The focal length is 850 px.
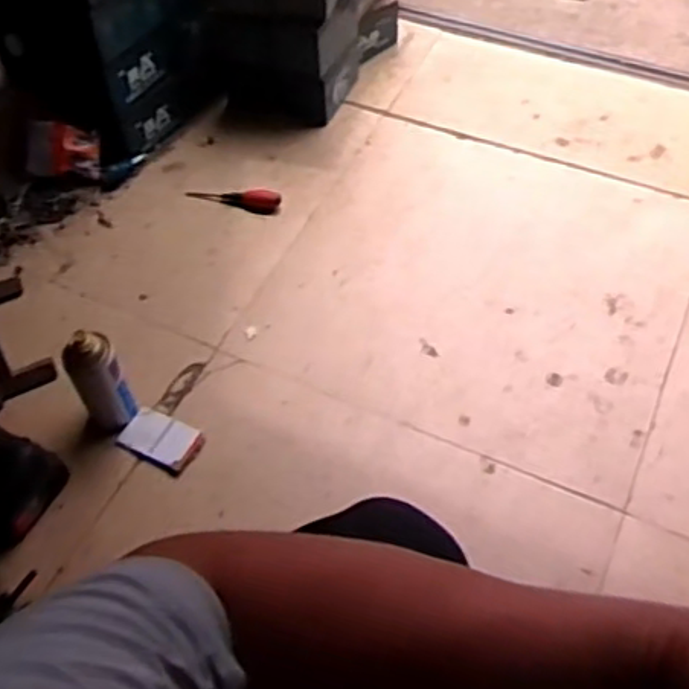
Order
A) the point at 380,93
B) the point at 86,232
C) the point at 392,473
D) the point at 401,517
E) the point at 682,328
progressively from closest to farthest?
1. the point at 401,517
2. the point at 392,473
3. the point at 682,328
4. the point at 86,232
5. the point at 380,93

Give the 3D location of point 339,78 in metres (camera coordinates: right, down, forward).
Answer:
(-0.010, -0.490, 1.554)

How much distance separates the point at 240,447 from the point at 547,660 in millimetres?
796

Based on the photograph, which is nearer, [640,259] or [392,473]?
[392,473]

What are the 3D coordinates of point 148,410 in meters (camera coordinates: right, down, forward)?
(-0.280, 0.094, 1.215)

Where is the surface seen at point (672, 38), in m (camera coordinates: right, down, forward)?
(0.671, -0.624, 1.723)

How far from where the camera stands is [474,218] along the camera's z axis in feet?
4.69

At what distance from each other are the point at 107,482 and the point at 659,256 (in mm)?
911

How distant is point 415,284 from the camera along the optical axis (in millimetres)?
1350

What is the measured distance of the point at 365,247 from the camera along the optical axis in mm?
1406

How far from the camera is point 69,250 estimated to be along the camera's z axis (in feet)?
4.72

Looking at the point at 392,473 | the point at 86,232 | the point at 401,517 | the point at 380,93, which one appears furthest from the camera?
the point at 380,93

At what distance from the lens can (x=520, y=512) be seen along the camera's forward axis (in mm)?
1105

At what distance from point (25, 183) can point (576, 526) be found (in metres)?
1.07

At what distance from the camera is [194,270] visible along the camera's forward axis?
4.600 ft

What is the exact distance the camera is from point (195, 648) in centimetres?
38.3

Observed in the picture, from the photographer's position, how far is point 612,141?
5.032 feet

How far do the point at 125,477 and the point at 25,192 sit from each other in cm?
60.8

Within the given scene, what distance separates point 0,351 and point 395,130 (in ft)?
2.62

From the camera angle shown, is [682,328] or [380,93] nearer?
[682,328]

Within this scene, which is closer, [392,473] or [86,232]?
[392,473]

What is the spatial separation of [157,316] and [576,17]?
3.699ft

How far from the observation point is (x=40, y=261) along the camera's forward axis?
141.1 centimetres
